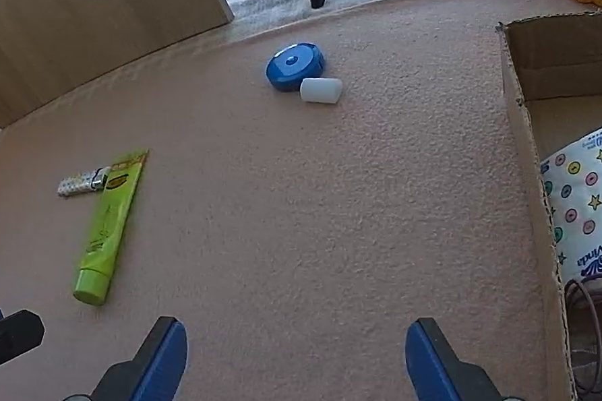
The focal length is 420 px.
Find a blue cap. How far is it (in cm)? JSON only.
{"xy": [301, 60], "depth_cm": 33.0}
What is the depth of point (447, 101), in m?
0.265
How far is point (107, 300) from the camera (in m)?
0.307
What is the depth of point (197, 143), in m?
0.353
